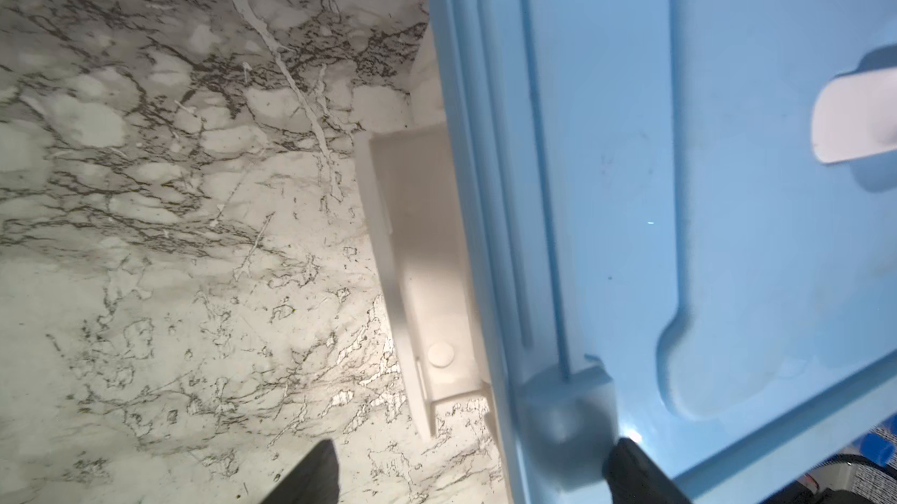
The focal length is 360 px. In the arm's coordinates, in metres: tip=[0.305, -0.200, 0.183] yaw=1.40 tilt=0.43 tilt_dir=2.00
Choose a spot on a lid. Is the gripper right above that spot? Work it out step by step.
Lid: pixel (721, 205)
Going straight down, the gripper lands at: (430, 388)
Offset right in the image ≈ 0.073 m
Offset up in the image ≈ 0.061 m
Image right, in the arm's axes = (cos(yaw), sin(yaw)) = (cos(1.40), sin(1.40)) = (0.170, 0.985)
Image up, in the arm's axes = (-sin(yaw), cos(yaw)) = (-0.985, 0.170)
Move = offset right × image right + offset up × image up = 0.073 × (0.170, 0.985) + 0.061 × (-0.985, 0.170) = (-0.048, 0.082) m
New position = tip + move = (0.305, -0.200) + (-0.048, 0.082) = (0.257, -0.118) m
Length of the move = √((-0.048)² + 0.082²) = 0.095 m
Lined up (within 0.02 m)? 0.095 ≥ 0.02, so no
